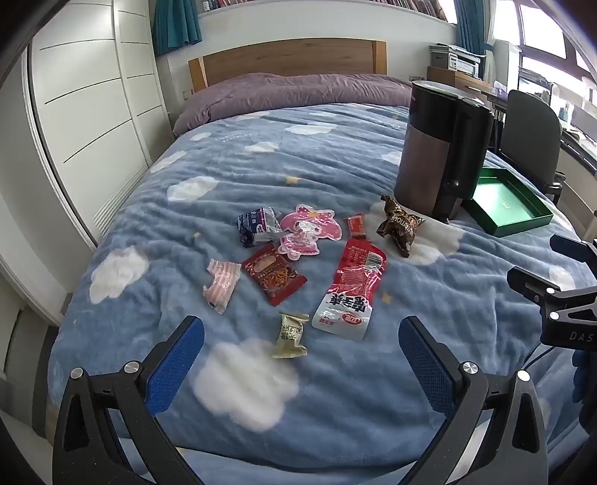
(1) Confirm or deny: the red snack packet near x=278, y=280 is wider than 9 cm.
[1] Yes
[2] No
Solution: [2] No
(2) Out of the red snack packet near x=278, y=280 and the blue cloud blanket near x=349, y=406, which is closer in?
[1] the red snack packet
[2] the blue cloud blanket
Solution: [2] the blue cloud blanket
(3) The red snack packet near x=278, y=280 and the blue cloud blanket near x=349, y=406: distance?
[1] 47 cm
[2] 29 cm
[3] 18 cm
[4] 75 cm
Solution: [3] 18 cm
